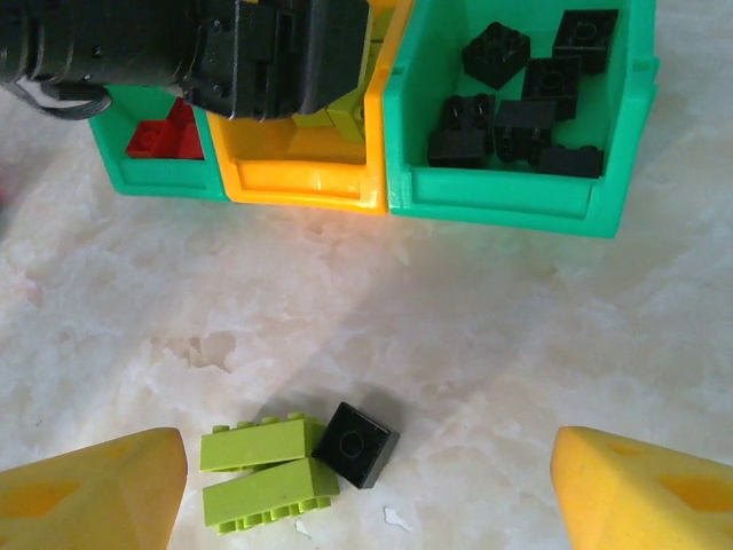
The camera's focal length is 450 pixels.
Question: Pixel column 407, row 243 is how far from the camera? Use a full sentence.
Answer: Pixel column 407, row 243 sits 28.9 centimetres from the camera.

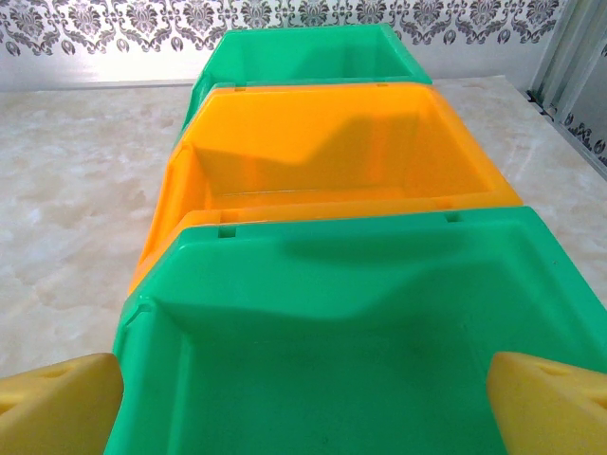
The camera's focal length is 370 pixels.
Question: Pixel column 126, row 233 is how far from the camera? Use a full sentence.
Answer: Pixel column 126, row 233 sits 25.8 centimetres from the camera.

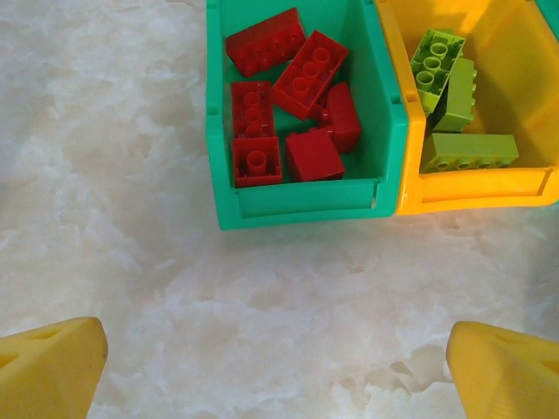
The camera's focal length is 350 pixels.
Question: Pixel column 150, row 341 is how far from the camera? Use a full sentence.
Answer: Pixel column 150, row 341 sits 22.7 centimetres from the camera.

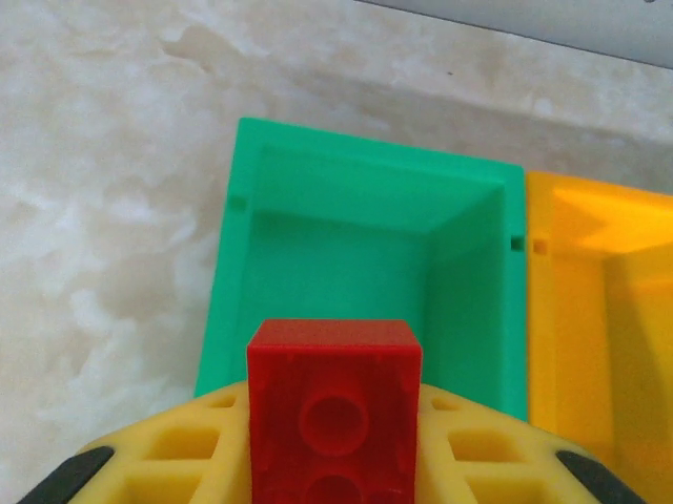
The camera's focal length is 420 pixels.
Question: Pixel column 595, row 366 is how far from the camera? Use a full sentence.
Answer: Pixel column 595, row 366 sits 24.5 centimetres from the camera.

